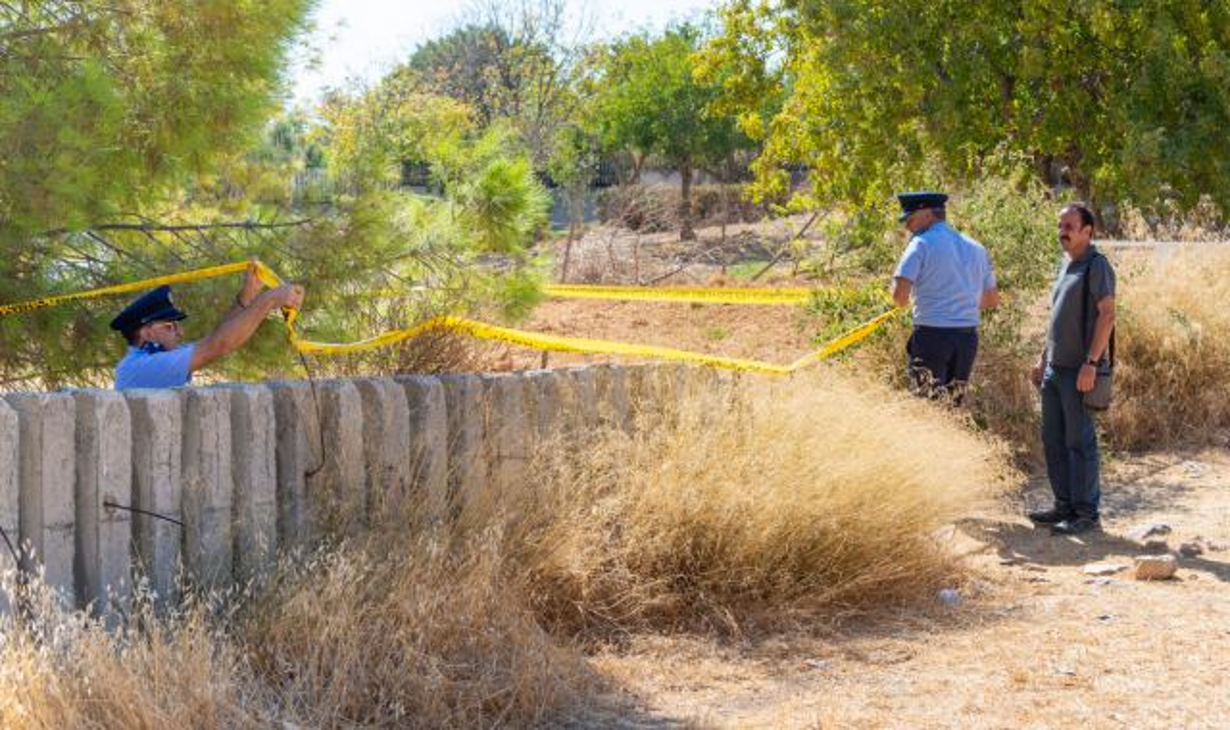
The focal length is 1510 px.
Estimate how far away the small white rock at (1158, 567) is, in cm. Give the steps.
Endpoints: (1134, 569), (1177, 566)
True size ≈ 19.9 cm
Size in the image = √((1177 − 1134)² + (569 − 566)²) = 43 px
Distance from the camera = focal length × true size / size in the image = 1510 × 19.9 / 43 = 698.8 cm
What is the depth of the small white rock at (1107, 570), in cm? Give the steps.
Endpoints: (1081, 569), (1127, 569)
True size ≈ 21.6 cm
Size in the image = 1127 − 1081 = 46 px
Distance from the camera = focal length × true size / size in the image = 1510 × 21.6 / 46 = 709.0 cm
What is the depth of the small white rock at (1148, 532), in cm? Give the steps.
Endpoints: (1129, 535), (1171, 527)
True size ≈ 21.9 cm
Size in the image = √((1171 − 1129)² + (535 − 527)²) = 43 px
Distance from the camera = focal length × true size / size in the image = 1510 × 21.9 / 43 = 769.0 cm
